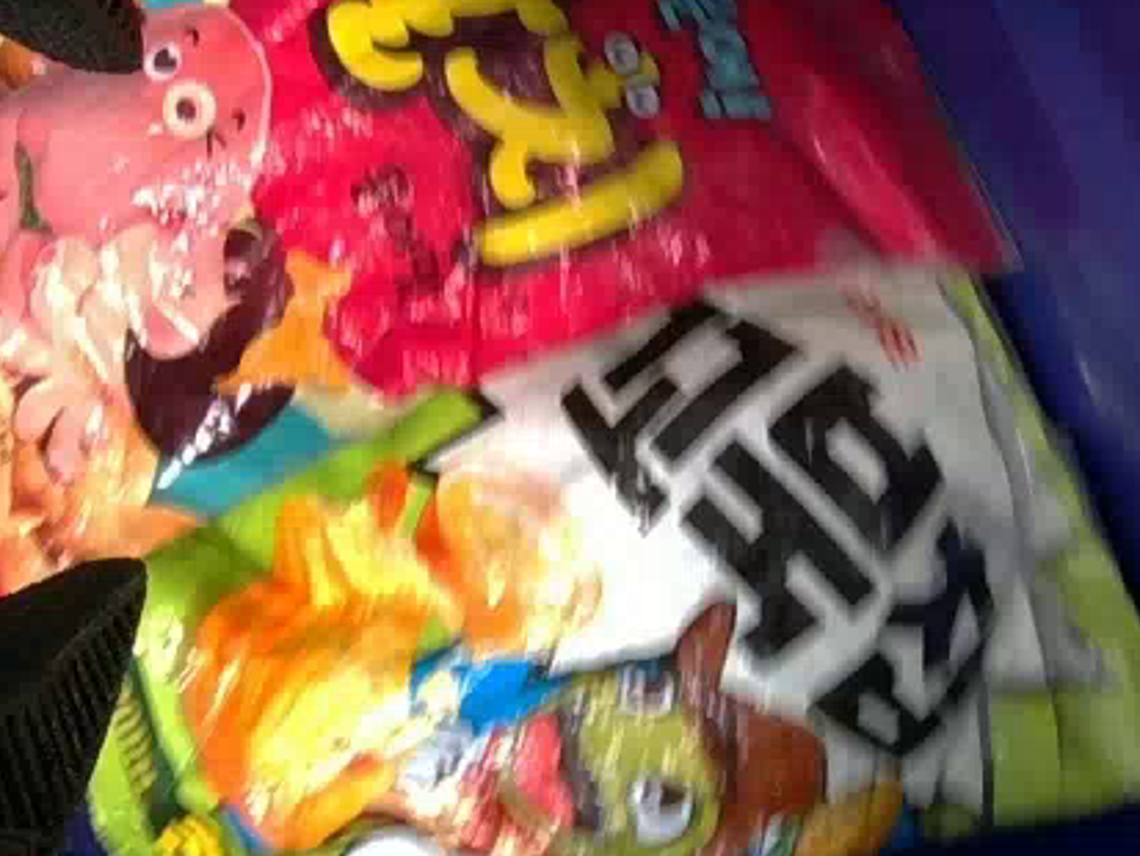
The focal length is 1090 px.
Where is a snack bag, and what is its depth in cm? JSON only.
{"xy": [694, 619], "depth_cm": 21.4}
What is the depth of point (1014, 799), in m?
0.226
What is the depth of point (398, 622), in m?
0.221
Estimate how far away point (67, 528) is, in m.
0.218
